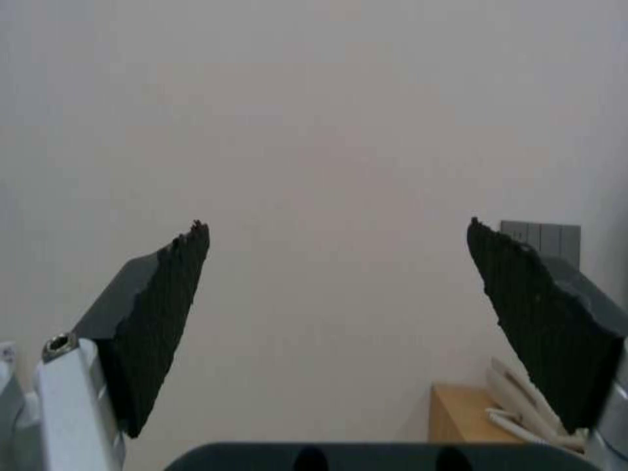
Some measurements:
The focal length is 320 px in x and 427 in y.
- Looking at this photo, would you say the point at <400, 398> is nearer to the camera than the point at <522, 392>? Format: JSON
- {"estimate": false}
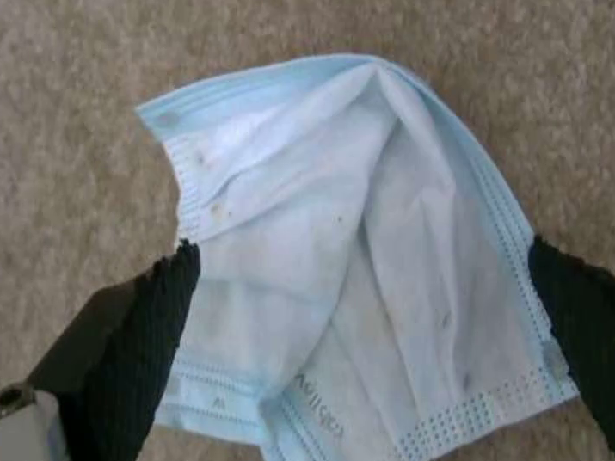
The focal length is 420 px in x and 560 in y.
- Looking at this photo, would you say the point at <532, 107> is nearer to the camera than the point at <153, 242>? Format: JSON
- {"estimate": true}
